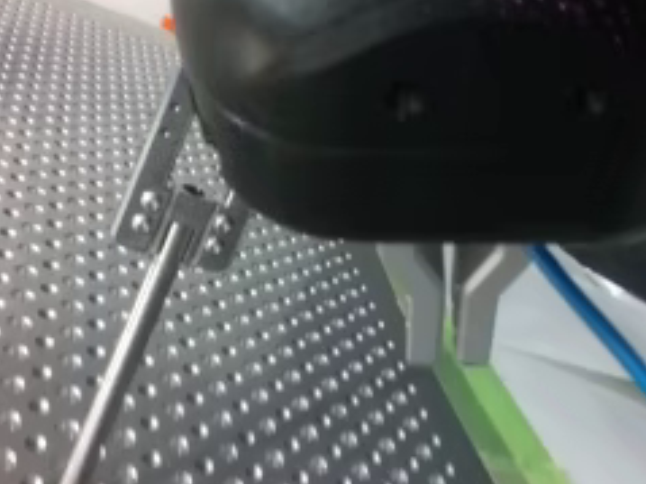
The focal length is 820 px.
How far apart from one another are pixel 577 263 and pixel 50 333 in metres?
0.622

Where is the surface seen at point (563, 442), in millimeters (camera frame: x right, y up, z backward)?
(133, -111, -440)

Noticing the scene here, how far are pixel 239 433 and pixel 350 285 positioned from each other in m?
0.182

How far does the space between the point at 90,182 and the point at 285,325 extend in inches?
5.71

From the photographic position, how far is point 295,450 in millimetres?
341

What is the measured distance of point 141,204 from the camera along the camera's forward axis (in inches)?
8.52

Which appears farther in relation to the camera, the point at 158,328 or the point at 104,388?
the point at 158,328

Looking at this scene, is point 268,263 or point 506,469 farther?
point 268,263

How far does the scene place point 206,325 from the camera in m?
0.397

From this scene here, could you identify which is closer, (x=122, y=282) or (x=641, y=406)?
(x=122, y=282)

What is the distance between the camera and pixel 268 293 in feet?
1.481

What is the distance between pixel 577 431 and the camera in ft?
1.509

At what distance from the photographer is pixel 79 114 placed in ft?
1.842

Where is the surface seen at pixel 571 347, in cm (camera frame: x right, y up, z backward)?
(17.7, -7.5, -57.0)

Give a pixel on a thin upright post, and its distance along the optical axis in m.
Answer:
(125, 366), 0.241 m

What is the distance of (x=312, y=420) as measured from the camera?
1.195ft

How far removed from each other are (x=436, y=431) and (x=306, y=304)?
10.7 centimetres

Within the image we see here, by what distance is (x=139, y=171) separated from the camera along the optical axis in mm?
212
